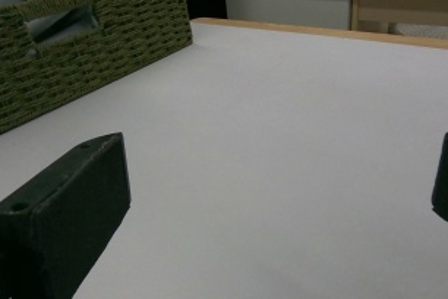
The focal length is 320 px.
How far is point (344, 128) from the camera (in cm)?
28.1
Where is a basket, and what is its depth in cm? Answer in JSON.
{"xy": [10, 76], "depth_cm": 33.8}
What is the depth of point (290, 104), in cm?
32.6
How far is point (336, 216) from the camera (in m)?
0.202
